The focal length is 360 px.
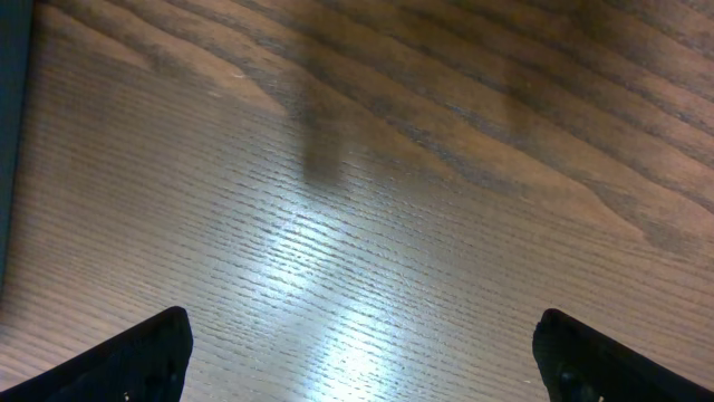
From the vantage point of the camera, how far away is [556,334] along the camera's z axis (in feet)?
0.278

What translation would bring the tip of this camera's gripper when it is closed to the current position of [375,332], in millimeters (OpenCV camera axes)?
(8, 29, 79)

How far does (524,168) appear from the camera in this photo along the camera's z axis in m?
0.150

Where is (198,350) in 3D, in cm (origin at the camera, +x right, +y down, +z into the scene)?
(-8.3, 7.6, 18.3)

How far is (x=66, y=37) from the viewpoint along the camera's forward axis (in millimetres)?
145

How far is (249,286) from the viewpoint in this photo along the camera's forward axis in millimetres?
172

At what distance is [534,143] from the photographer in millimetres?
147

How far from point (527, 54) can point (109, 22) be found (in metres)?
0.164

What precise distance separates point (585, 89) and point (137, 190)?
0.633ft

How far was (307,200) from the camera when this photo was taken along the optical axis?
0.521 ft

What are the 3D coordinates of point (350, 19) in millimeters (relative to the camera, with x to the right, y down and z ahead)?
(-4, -69, 138)

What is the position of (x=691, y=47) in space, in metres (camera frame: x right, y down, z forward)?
(0.123, -0.057, 0.134)

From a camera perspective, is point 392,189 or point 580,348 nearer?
point 580,348

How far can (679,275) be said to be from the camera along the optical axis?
159 millimetres

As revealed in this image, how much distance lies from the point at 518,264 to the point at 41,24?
8.76 inches

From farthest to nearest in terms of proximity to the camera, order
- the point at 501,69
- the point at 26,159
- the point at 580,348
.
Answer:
1. the point at 26,159
2. the point at 501,69
3. the point at 580,348

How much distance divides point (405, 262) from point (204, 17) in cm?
13.1

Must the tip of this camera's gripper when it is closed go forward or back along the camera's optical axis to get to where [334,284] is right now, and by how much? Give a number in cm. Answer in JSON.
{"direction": "forward", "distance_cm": 7.4}

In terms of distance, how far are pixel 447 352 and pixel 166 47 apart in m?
0.184

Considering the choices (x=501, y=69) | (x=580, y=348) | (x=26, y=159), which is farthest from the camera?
(x=26, y=159)

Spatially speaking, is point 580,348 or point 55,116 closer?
point 580,348

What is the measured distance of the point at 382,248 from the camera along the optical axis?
16.3cm

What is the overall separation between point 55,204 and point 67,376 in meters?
0.140

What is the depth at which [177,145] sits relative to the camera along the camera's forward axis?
155mm

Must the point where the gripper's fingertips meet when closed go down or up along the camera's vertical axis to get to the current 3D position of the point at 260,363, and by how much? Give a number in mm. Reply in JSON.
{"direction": "down", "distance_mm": 48}

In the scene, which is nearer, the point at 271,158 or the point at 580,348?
the point at 580,348

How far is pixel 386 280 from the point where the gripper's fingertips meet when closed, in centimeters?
7.3
